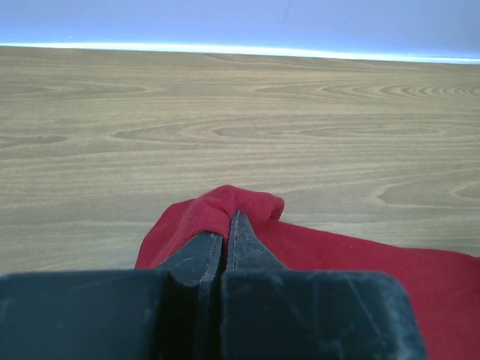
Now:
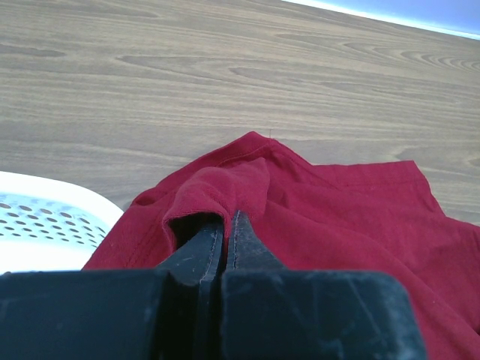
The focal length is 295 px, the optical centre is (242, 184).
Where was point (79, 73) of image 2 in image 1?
[79, 154]
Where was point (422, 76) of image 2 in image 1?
[403, 110]
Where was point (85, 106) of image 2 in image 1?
[86, 184]
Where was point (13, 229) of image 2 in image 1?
hidden
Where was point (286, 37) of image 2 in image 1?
[266, 91]
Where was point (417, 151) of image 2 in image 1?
[400, 189]
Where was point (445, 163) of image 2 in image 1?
[430, 198]
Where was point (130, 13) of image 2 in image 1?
[122, 90]
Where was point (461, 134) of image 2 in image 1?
[446, 165]
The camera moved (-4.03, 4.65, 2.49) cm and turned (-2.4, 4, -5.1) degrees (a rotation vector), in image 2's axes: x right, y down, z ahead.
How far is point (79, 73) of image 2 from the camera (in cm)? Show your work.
Same point in image 1: (79, 154)
Lens distortion: small
With the camera's turn undone = (79, 154) rotated by (2.4, -4, 5.1) degrees = (54, 124)
Parallax in y = 124 − 73 = 51 px
Pixels from centre = 124 − 184 = -60 px
Depth = (focal length × move down − pixels from centre × move ahead) ÷ parallax = (295 × 4.65 − (-60) × 2.49) ÷ 51 = (1371.75 − (-149.4)) ÷ 51 = 1521.15 ÷ 51 = 29.8 cm
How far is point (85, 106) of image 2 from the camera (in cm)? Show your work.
Same point in image 1: (86, 184)
Lens distortion: small
With the camera's turn undone = (86, 184) rotated by (2.4, -4, 5.1) degrees = (59, 156)
Parallax in y = 156 − 106 = 50 px
Pixels from centre = 156 − 184 = -28 px
Depth = (focal length × move down − pixels from centre × move ahead) ÷ parallax = (295 × 4.65 − (-28) × 2.49) ÷ 50 = (1371.75 − (-69.72)) ÷ 50 = 1441.47 ÷ 50 = 28.8 cm
